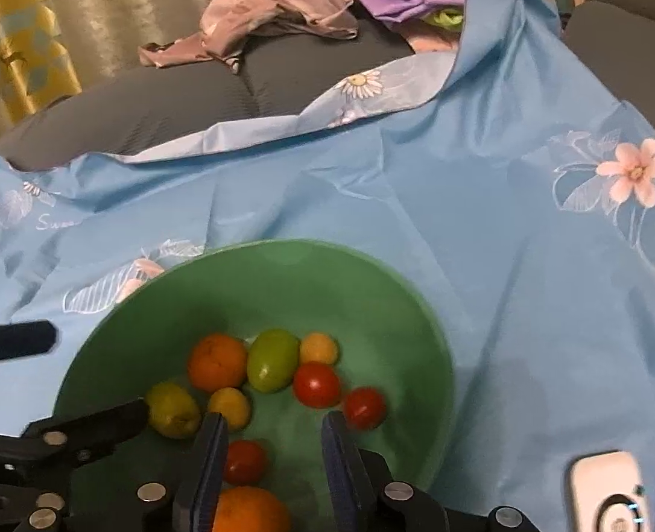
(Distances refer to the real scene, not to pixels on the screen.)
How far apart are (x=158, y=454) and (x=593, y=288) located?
383 mm

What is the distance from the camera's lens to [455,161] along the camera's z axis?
47.6 cm

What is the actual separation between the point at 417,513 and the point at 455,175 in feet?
1.456

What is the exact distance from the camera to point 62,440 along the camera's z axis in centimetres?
8.1

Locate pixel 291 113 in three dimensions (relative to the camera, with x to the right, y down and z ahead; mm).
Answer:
(-50, -239, 545)

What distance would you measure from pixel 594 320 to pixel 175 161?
0.575 m

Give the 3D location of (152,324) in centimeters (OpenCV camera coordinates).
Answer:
(-11.6, 3.7, 22.6)

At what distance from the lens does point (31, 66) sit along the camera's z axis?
2.203ft

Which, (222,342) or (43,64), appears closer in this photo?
(222,342)

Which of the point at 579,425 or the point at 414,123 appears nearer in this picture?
the point at 579,425

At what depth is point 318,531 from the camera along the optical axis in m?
0.156

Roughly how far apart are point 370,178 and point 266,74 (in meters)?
0.265

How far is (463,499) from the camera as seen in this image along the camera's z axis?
16.3 centimetres

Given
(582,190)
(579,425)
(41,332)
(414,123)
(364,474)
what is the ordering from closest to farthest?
1. (364,474)
2. (41,332)
3. (579,425)
4. (582,190)
5. (414,123)

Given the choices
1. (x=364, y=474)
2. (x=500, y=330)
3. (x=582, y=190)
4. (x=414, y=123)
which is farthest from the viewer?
(x=414, y=123)

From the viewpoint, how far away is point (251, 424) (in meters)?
0.213

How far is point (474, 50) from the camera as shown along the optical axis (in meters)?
0.432

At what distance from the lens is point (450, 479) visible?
17.4 centimetres

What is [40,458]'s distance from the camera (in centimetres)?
6.9

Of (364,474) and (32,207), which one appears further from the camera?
(32,207)

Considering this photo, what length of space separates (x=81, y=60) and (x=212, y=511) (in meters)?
1.139

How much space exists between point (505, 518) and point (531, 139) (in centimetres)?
53.0

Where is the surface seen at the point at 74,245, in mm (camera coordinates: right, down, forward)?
(-360, -44, 447)
